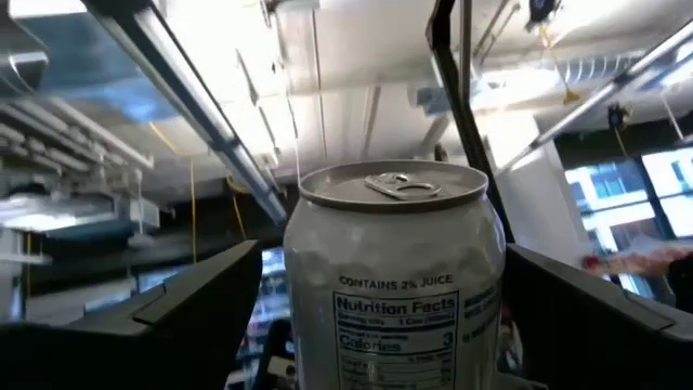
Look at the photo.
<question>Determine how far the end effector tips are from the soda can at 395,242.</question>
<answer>The gap is 3.6 centimeters.</answer>
